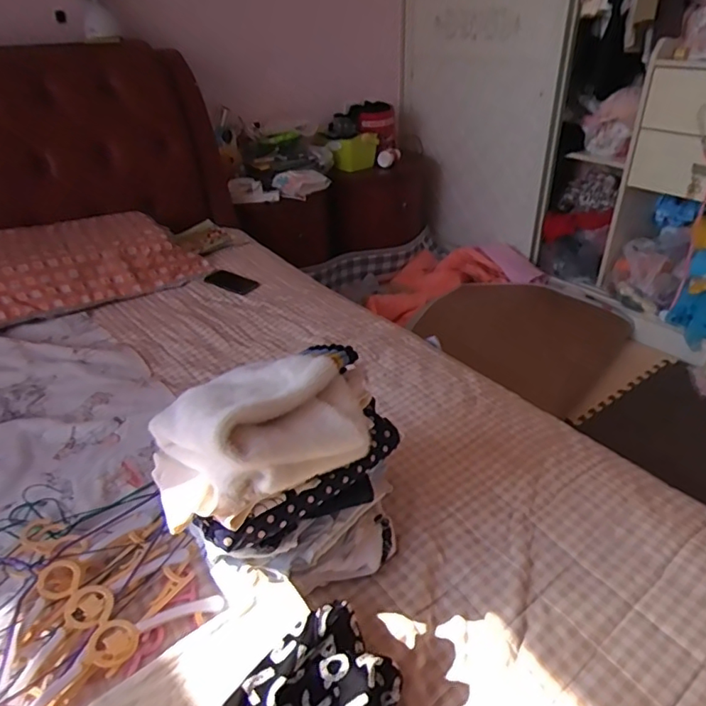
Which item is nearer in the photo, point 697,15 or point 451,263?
point 697,15

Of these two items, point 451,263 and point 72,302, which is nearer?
point 72,302

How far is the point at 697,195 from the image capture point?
1.869 m

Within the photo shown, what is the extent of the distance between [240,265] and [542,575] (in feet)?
4.117

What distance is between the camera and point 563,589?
715 millimetres

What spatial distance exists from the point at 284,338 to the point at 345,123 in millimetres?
1461

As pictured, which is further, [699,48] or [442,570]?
[699,48]

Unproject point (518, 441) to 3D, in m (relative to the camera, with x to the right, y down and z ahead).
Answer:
(0.297, 0.159, 0.975)

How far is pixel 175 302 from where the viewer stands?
1460mm

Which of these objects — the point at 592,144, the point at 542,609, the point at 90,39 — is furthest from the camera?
the point at 592,144

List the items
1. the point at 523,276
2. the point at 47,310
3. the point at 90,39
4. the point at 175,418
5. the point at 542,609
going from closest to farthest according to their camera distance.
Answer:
the point at 175,418 → the point at 542,609 → the point at 47,310 → the point at 90,39 → the point at 523,276

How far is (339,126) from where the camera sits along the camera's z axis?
7.788 ft

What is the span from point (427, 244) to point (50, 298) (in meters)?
1.881

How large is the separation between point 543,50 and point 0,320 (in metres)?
1.983

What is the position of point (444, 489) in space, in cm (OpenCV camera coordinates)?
(15.0, 22.1, 88.1)

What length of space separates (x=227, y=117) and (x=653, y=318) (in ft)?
5.867

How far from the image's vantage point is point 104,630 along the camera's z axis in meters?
0.673

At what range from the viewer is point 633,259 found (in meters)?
2.117

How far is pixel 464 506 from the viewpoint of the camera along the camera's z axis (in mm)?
849

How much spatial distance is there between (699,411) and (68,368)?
1870 millimetres

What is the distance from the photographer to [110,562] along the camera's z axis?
75.7cm

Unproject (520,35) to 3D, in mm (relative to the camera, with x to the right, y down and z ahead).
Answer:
(628, -1191, 2035)

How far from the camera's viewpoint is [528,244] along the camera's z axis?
2.423 m
